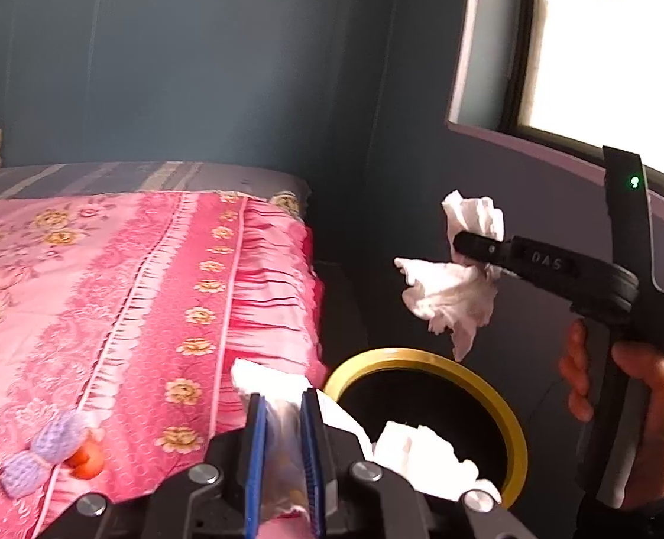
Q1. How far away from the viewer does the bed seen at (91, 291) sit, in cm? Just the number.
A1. 58.5

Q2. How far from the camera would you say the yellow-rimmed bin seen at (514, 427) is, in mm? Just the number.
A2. 408

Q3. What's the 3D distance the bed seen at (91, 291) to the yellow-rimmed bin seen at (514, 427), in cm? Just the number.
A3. 74.7

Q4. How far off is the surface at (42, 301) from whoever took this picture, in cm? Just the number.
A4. 52.6

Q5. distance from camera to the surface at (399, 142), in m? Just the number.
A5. 1.375

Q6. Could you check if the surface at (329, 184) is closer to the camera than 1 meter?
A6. No

